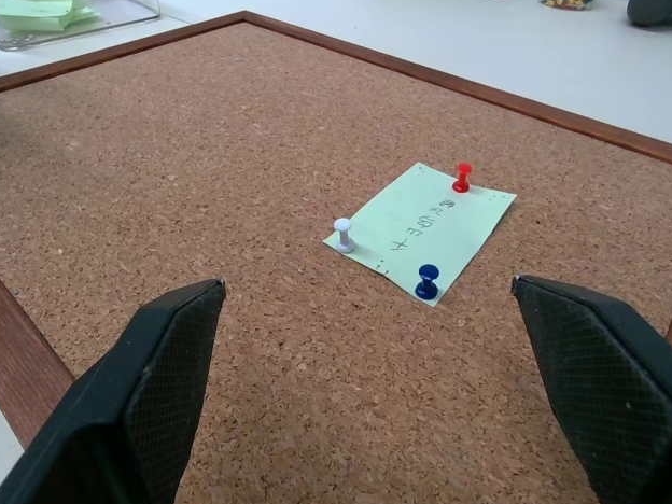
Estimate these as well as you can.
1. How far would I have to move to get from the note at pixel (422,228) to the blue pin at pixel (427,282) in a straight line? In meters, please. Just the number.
0.037
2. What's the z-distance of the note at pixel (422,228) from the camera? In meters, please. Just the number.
0.177
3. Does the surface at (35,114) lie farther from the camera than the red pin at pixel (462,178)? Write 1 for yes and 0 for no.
1
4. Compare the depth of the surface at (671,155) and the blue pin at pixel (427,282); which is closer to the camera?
blue pin at pixel (427,282)
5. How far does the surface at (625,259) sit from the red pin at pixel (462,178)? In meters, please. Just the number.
0.073
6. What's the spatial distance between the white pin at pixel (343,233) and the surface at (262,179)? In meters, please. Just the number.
0.061
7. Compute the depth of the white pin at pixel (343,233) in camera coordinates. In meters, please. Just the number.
0.159
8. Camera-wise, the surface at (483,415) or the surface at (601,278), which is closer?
surface at (483,415)
